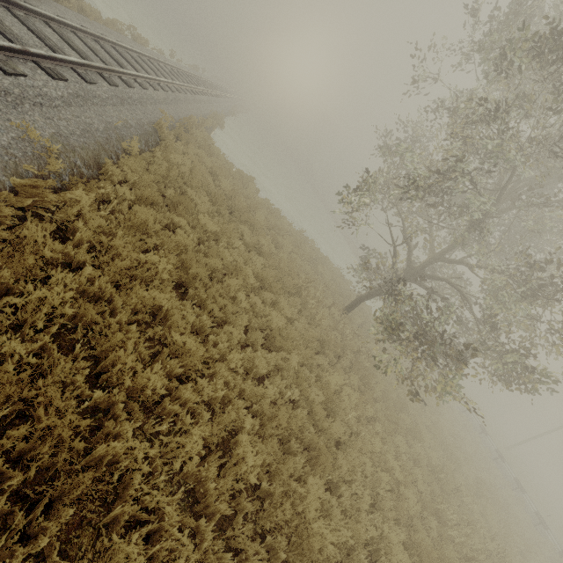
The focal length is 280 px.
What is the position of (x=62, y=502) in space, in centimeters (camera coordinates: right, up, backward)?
(-205, -207, -264)

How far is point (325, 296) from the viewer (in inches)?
577

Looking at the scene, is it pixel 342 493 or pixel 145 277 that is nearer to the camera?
pixel 145 277

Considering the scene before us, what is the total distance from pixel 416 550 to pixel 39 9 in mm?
16579

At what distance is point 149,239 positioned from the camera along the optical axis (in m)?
5.66

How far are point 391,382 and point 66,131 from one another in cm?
1469

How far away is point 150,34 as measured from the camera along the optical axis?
2933 centimetres

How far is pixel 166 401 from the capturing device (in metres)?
4.01

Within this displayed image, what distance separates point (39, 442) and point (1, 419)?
0.50 m

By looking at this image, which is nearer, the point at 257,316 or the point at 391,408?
the point at 257,316

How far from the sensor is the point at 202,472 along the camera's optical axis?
3783mm

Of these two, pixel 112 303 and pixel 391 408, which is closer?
pixel 112 303

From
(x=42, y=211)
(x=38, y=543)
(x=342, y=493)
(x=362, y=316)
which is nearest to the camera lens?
(x=38, y=543)

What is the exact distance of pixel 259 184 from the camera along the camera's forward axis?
2206cm

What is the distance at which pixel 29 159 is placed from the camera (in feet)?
15.0

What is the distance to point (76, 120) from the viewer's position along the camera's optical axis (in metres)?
6.27

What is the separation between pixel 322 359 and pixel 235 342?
12.5ft

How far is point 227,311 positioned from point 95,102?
6593mm

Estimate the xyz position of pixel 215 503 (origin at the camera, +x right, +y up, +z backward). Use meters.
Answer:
(-0.86, -2.87, -3.64)

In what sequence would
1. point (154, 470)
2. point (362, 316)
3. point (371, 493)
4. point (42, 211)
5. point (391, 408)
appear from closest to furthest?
point (154, 470) → point (42, 211) → point (371, 493) → point (391, 408) → point (362, 316)

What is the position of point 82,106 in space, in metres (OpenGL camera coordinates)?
(-4.84, 4.24, -6.84)
